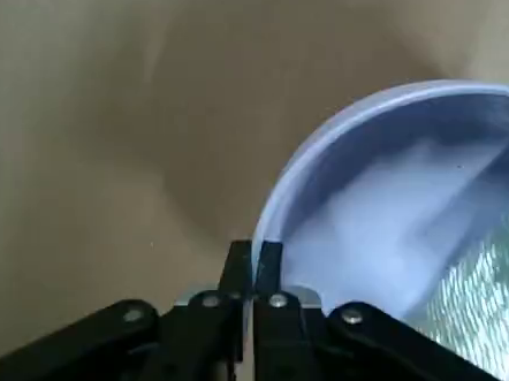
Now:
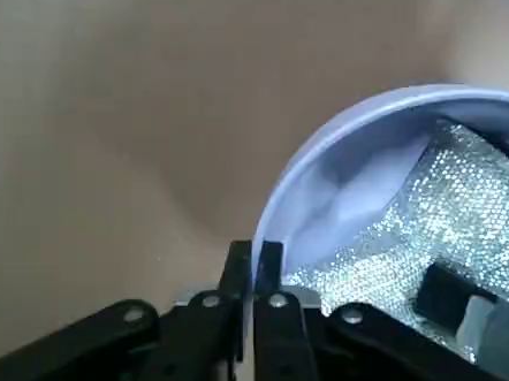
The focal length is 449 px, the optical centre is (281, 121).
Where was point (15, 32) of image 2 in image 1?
out of view
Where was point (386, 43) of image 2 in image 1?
[376, 15]
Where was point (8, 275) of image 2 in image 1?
[1, 265]
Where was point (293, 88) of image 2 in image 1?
[282, 64]
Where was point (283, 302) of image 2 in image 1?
on the gripper
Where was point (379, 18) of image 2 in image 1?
out of view
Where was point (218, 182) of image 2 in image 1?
[210, 164]
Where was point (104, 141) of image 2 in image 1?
[92, 124]
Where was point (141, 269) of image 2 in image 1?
[135, 257]
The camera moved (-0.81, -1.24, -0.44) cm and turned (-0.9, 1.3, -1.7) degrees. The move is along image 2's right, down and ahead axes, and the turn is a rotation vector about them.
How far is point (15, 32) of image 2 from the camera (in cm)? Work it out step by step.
Match in image 1: out of view, so can't triangulate
Estimated depth ≈ 17.2 cm
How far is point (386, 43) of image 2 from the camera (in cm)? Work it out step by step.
Match in image 1: (376, 15)
Lens distortion: small
Corrected for the turn = (376, 15) rotated by (0.9, -1.3, 1.7) degrees = (369, 11)
Disparity in y = 11 − 43 = -32 px
Pixels from centre = 11 − 121 = -110 px
Depth = (focal length × move down − pixels from centre × move ahead) / disparity = (449 × (-1.24) − (-110) × (-0.44)) / (-32) = (-556.76 − 48.4) / (-32) = -605.16 / (-32) = 18.9 cm
